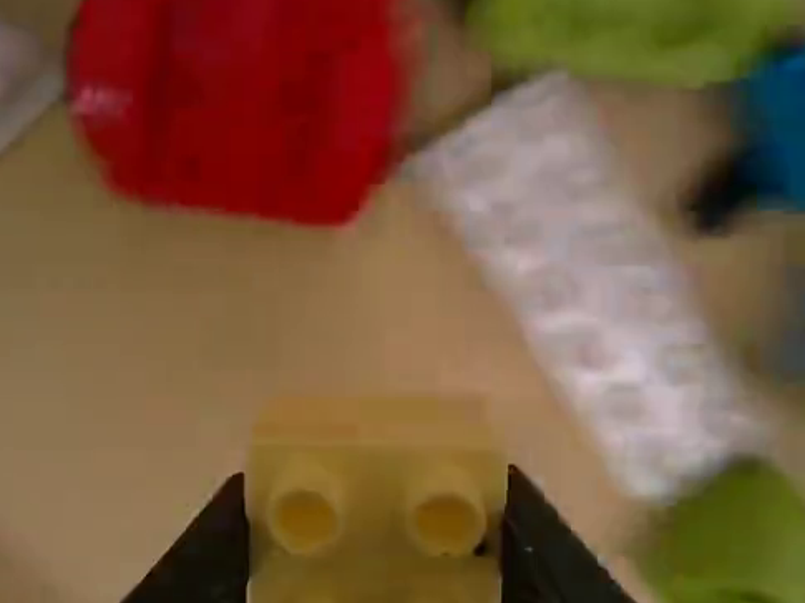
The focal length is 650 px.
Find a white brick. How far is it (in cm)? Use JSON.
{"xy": [591, 281], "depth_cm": 14.9}
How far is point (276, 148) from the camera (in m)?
0.122
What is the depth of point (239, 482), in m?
0.084
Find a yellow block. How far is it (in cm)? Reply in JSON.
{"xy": [372, 539], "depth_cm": 7.7}
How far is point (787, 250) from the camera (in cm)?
15.9
